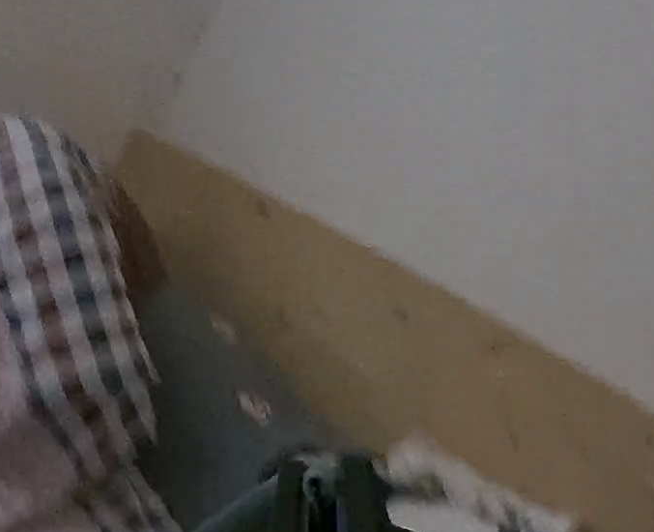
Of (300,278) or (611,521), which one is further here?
(300,278)

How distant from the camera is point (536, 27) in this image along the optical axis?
0.951 metres

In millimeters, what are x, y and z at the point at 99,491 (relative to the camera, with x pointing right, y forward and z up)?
(-295, 687, -286)

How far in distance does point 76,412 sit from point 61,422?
0.022 metres

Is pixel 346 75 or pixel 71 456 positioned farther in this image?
pixel 346 75

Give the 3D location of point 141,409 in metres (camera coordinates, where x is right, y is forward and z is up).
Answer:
(-0.231, 0.699, -0.176)

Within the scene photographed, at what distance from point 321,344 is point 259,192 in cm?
33.0

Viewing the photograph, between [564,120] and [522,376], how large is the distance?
0.421 meters

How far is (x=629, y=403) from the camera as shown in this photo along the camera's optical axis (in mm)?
748

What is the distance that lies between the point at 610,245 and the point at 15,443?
2.798 ft

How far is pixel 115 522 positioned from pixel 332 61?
36.47 inches

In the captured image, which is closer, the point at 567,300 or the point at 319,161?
the point at 567,300

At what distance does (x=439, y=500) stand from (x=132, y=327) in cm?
45.1

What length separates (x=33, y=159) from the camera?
2.285ft

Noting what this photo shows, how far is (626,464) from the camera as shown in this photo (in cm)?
73.0

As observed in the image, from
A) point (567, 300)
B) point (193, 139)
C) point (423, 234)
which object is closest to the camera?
point (567, 300)

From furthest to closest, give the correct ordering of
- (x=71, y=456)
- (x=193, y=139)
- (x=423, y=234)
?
1. (x=193, y=139)
2. (x=423, y=234)
3. (x=71, y=456)

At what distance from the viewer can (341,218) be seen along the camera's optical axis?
1076 mm

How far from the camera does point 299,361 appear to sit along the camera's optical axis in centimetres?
102.2

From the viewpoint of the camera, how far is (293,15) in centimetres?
123.8

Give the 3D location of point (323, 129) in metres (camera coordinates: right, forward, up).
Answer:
(-0.007, 1.134, 0.265)

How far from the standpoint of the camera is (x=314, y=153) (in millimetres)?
1132

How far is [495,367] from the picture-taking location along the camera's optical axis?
85.7 cm
